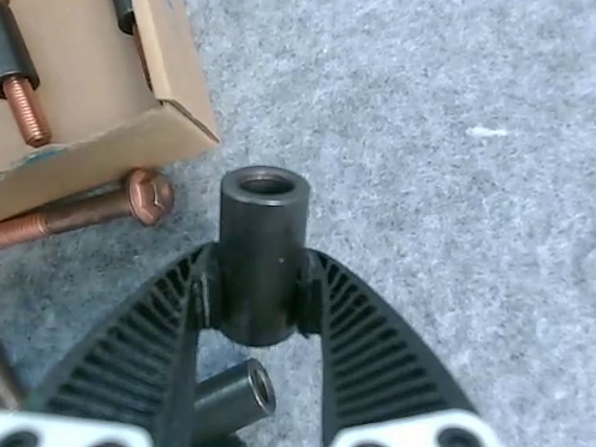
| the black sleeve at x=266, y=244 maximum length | 0.040m. |
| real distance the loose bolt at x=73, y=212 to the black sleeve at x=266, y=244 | 0.110m. |
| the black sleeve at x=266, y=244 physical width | 0.018m. |
